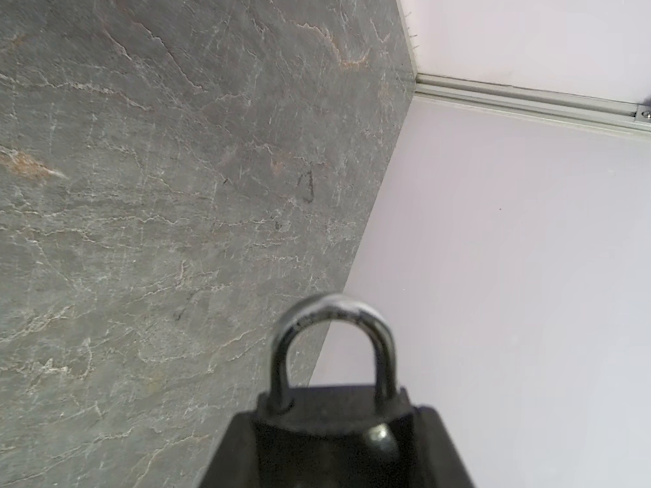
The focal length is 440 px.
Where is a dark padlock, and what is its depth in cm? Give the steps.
Location: (332, 433)
Edges: (255, 416), (407, 421)
Span in the image = sqrt((407 - 255)^2 + (421 - 416)^2) = 152 px
Real span ≈ 2.9 cm
Depth = focal length * real span / span in the image = 440 * 2.9 / 152 = 8.4 cm
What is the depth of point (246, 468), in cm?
7.5
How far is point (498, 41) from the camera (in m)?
0.681
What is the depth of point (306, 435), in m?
0.080
